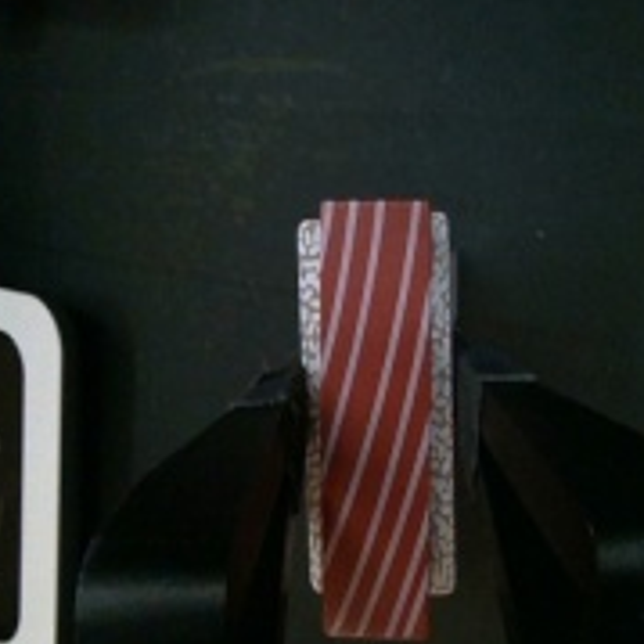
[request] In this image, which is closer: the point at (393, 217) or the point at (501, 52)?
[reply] The point at (393, 217).
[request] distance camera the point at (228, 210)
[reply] 24.6 cm.
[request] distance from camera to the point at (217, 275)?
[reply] 25.0 cm.
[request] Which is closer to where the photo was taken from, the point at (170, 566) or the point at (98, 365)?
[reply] The point at (170, 566).
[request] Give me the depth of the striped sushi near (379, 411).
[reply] 12.8 cm.
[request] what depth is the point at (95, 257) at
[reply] 27.3 cm.
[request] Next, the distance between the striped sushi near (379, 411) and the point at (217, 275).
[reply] 13.9 cm.
